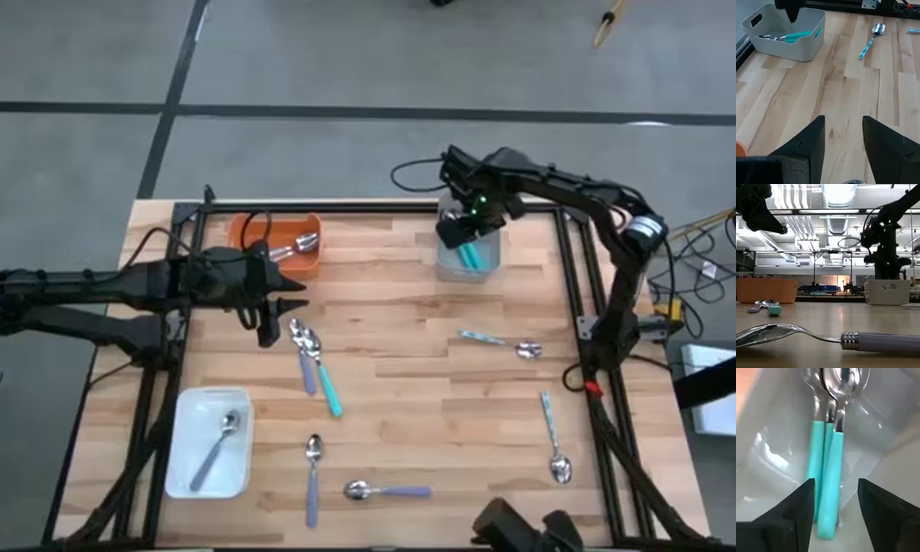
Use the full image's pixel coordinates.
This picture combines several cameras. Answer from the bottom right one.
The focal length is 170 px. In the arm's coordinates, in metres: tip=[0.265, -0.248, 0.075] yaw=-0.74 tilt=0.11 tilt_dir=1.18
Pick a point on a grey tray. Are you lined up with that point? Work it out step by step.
Grey tray: at (759, 460)
Going straight down, the gripper lands at: (837, 465)
Gap right in the image ≈ -0.084 m
Gap up in the image ≈ -0.003 m
Image right, in the arm's axes = (cos(yaw), sin(yaw)) = (cos(-0.74), sin(-0.74)) = (0.738, -0.674)
Image up, in the arm's axes = (-sin(yaw), cos(yaw)) = (0.674, 0.738)
Move = gap right · image right + gap up · image up = -0.084 · (0.738, -0.674) + (-0.003) · (0.674, 0.738) = (-0.064, 0.054) m
Goal = tip + move = (0.265, -0.248) + (-0.064, 0.054) = (0.201, -0.194) m
Length of the move = √((-0.064)² + 0.054²) = 0.084 m
Lined up (within 0.02 m)? 0.084 ≥ 0.02, so no
